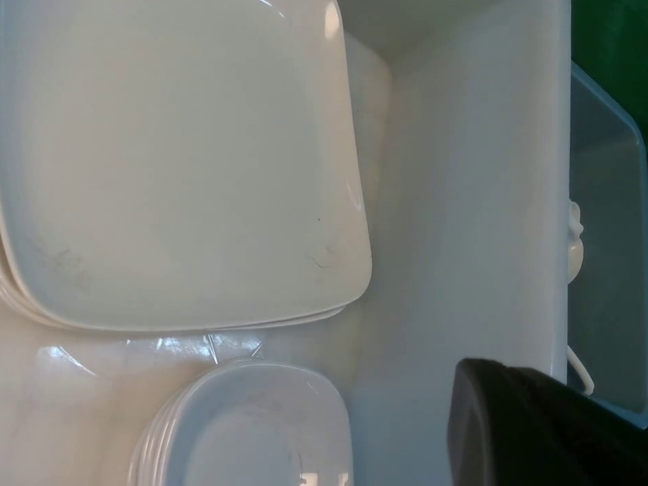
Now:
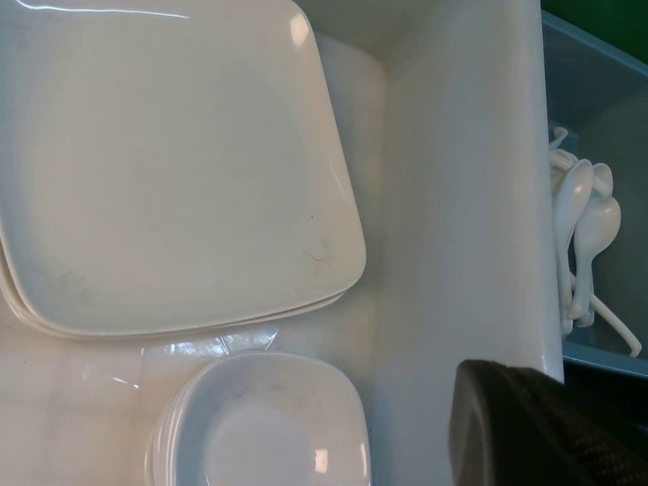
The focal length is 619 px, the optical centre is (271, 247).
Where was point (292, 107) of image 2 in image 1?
[310, 99]
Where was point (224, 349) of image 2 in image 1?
[211, 351]
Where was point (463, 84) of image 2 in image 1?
[483, 106]
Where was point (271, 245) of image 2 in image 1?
[276, 245]
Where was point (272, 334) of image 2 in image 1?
[259, 340]
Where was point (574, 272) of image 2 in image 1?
hidden
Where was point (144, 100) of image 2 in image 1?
[161, 66]
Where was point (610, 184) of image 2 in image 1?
[579, 223]
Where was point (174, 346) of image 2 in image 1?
[160, 344]
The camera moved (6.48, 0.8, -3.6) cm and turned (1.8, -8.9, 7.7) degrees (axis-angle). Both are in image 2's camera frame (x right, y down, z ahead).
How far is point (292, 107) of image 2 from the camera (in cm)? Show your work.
In image 1: (310, 99)
Lens distortion: small
Corrected for the turn = (310, 99) rotated by (-1.8, 8.9, -7.7) degrees = (388, 106)
Parallax in x = 388 - 292 = 96 px
Pixels from centre = 388 - 271 = 117 px
Depth = (focal length × move right - pixels from centre × move ahead) / parallax = (619 × 6.48 - 117 × (-3.6)) / 96 = (4011.12 - (-421.2)) / 96 = 4432.32 / 96 = 46.2 cm
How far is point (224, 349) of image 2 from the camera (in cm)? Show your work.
In image 1: (211, 351)
Lens distortion: small
Corrected for the turn = (211, 351) rotated by (-1.8, 8.9, -7.7) degrees = (323, 372)
Parallax in x = 323 - 224 = 99 px
Pixels from centre = 323 - 271 = 52 px
Depth = (focal length × move right - pixels from centre × move ahead) / parallax = (619 × 6.48 - 52 × (-3.6)) / 99 = (4011.12 - (-187.2)) / 99 = 4198.32 / 99 = 42.4 cm
